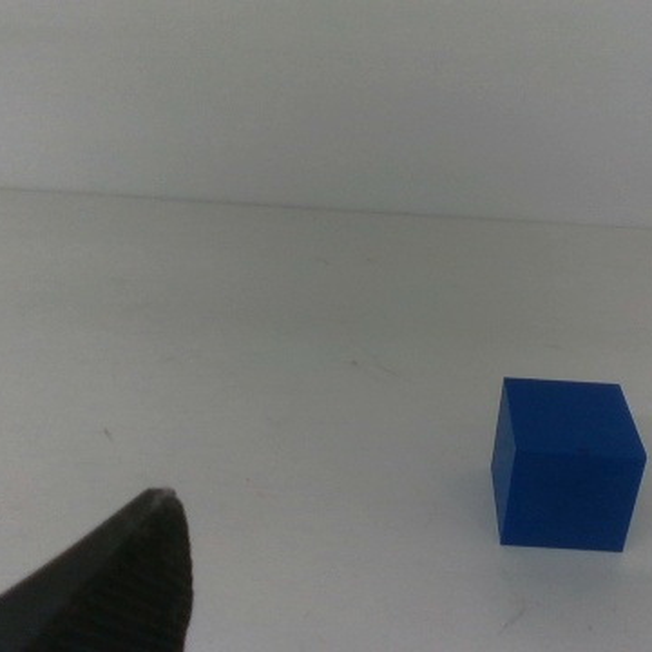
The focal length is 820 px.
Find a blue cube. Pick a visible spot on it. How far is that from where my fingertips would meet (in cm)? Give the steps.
Where the fingertips would meet: at (444, 543), depth ≈ 11.9 cm
Blue cube: at (562, 460), depth ≈ 31.5 cm
Ahead = object depth - fingertip depth = 31.5 - 11.9 = 19.6 cm
Right of the fingertips ≈ 5.6 cm
Down from the fingertips ≈ 2.1 cm
Distance = sqrt(ahead^2 + right^2 + down^2) = sqrt(19.6^2 + 5.6^2 + 2.1^2) = 20.5 cm
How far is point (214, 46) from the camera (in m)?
0.60
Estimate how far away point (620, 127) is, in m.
0.62
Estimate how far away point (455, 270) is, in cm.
57.3
